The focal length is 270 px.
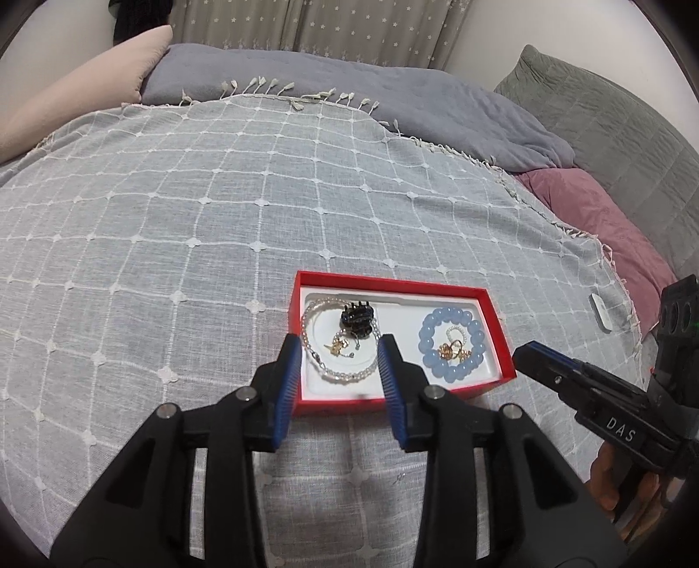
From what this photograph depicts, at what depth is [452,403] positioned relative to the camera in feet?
0.23

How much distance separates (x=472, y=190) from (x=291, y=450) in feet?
1.75

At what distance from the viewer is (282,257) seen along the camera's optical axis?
0.26 meters

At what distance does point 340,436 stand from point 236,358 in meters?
0.10

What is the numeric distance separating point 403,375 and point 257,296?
16.9 cm

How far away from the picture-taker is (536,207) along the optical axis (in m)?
0.57

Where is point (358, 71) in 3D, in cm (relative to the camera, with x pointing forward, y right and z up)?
(80.1, 7.3, 77.3)

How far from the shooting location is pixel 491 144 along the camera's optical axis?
0.66 meters

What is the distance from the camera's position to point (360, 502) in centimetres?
14.3

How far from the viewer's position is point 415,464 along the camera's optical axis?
16.8cm

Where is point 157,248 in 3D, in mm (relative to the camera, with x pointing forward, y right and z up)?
(229, -184, 28)

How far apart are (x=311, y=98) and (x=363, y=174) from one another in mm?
273

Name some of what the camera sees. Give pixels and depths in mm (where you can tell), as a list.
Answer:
- small gold earring (337, 346): 180 mm
- red tray (393, 284): 205 mm
- beige pillow (74, 96)
- blue bead bracelet (452, 370)
- grey duvet (437, 109): 760 mm
- pink cushion (603, 227)

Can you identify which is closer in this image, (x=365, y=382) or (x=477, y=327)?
(x=365, y=382)

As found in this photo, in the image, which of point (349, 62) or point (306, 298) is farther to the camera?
point (349, 62)

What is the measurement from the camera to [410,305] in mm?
214

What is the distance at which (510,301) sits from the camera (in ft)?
1.02
